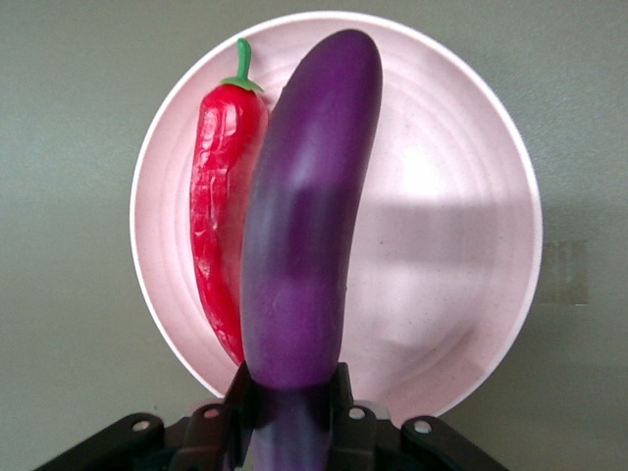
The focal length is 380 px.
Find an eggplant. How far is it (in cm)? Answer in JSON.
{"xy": [312, 162], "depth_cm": 11.2}
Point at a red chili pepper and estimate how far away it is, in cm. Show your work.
Location: (234, 113)
Opposite edges: (211, 326), (240, 39)
Apparent span = √((240 − 211)² + (326 − 39)²) = 288 px
True span ≈ 13.9 cm
Depth = focal length × true span ÷ apparent span = 380 × 13.9 ÷ 288 = 18.3 cm
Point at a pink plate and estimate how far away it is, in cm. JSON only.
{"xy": [445, 255], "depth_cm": 17.7}
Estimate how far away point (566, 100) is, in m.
0.160
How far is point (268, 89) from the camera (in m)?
0.188
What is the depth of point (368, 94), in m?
0.119
